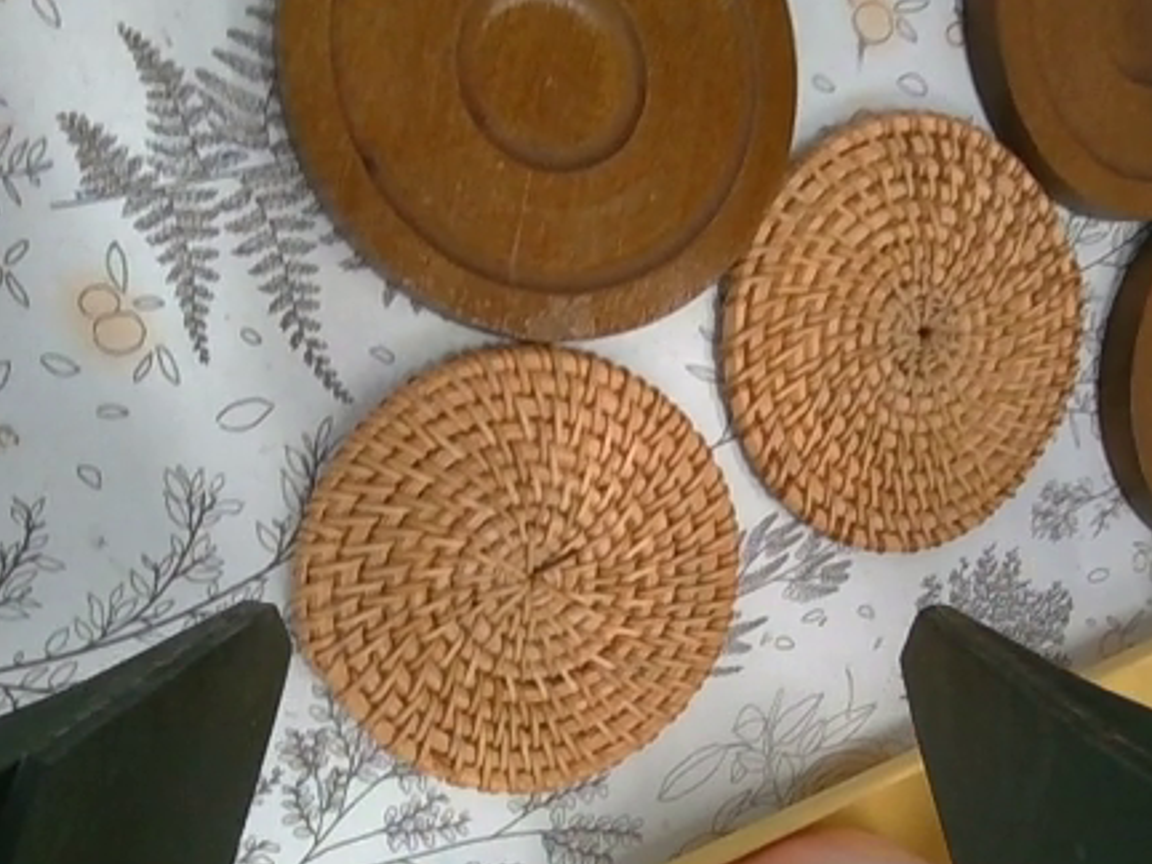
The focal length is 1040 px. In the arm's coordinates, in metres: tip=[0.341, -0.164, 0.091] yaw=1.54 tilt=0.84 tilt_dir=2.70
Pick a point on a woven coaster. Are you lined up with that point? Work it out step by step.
Woven coaster: at (518, 542)
Where the gripper would land if lowered straight down: (455, 541)
Gap right in the picture ≈ 0.013 m
Gap up in the picture ≈ -0.001 m
Picture right, in the arm's axes = (cos(yaw), sin(yaw)) = (cos(1.54), sin(1.54)) = (0.031, 1.000)
Picture up, in the arm's axes = (-sin(yaw), cos(yaw)) = (-1.000, 0.031)
Move = gap right × picture right + gap up × picture up = 0.013 × (0.031, 1.000) + (-0.001) × (-1.000, 0.031) = (0.001, 0.013) m
Goal = tip + move = (0.341, -0.164) + (0.001, 0.013) = (0.342, -0.151) m
Length of the move = √(0.001² + 0.013²) = 0.013 m
Lined up (within 0.02 m)? 0.013 < 0.02, so yes
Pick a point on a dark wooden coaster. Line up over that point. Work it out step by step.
Dark wooden coaster: at (537, 38)
Where the gripper would land if lowered straight down: (455, 541)
Gap right in the picture ≈ 0.017 m
Gap up in the picture ≈ 0.102 m
Picture right, in the arm's axes = (cos(yaw), sin(yaw)) = (cos(1.54), sin(1.54)) = (0.031, 1.000)
Picture up, in the arm's axes = (-sin(yaw), cos(yaw)) = (-1.000, 0.031)
Move = gap right × picture right + gap up × picture up = 0.017 × (0.031, 1.000) + 0.102 × (-1.000, 0.031) = (-0.101, 0.020) m
Goal = tip + move = (0.341, -0.164) + (-0.101, 0.020) = (0.240, -0.144) m
Length of the move = √((-0.101)² + 0.020²) = 0.103 m
Lined up before the move (within 0.02 m)? 0.103 ≥ 0.02, so no
